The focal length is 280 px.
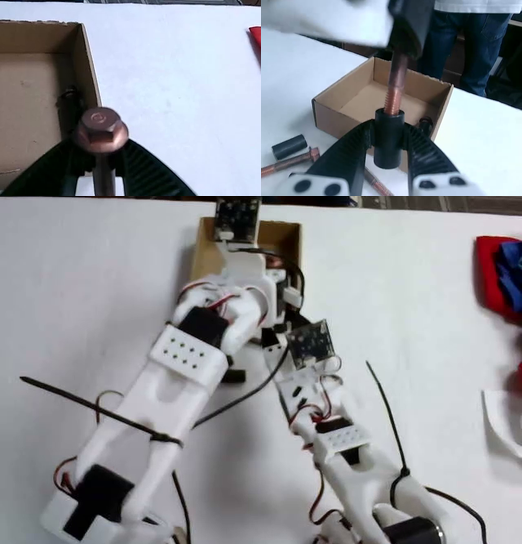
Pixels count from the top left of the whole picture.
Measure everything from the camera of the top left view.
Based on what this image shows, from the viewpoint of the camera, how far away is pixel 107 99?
328mm

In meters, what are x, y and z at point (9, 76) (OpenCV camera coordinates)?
(-0.135, -0.024, 0.307)

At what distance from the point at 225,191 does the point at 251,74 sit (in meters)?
0.19

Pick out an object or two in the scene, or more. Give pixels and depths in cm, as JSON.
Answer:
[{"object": "copper bolt", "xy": [101, 126], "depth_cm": 11.0}]

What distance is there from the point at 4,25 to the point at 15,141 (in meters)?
0.12

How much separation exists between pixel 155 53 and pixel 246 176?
188 mm

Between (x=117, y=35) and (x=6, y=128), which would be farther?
(x=117, y=35)

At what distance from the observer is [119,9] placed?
41.2cm

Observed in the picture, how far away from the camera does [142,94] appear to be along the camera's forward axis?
0.35 m

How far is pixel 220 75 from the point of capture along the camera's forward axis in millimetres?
406

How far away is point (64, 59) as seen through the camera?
0.34 meters

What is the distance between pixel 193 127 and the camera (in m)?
0.34

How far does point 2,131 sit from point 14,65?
81mm

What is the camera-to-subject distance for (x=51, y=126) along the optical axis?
293 mm

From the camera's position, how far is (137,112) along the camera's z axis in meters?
0.33

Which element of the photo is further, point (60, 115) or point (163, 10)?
point (163, 10)

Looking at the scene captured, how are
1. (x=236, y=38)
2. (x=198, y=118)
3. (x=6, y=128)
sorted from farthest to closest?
1. (x=236, y=38)
2. (x=198, y=118)
3. (x=6, y=128)

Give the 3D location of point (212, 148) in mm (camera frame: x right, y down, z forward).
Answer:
(95, 59, 337)
